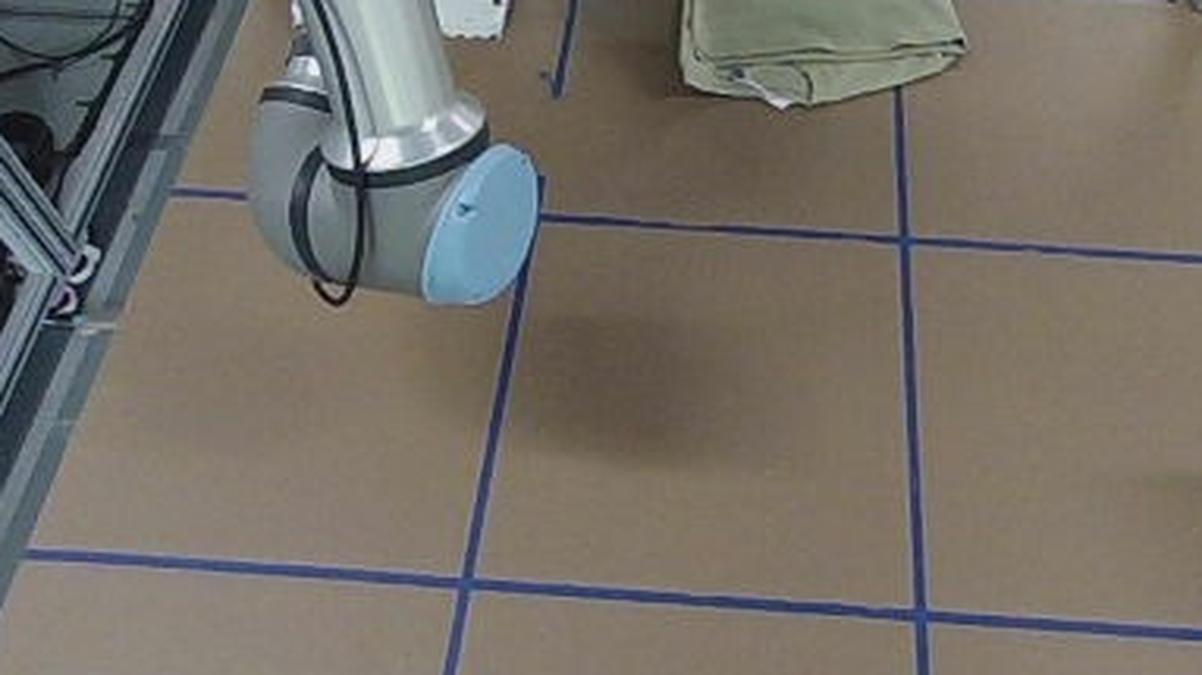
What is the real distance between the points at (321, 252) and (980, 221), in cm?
71.6
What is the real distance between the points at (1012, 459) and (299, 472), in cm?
66.8
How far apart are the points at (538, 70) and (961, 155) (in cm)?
50.2
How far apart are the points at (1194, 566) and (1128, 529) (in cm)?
6.2
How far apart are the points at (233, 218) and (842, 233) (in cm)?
65.7
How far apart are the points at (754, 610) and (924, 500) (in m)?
0.189
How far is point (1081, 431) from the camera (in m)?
1.109
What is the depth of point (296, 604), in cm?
100.8
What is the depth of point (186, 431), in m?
1.103
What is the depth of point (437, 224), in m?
0.786
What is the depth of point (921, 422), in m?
1.113
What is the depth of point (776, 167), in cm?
129.5
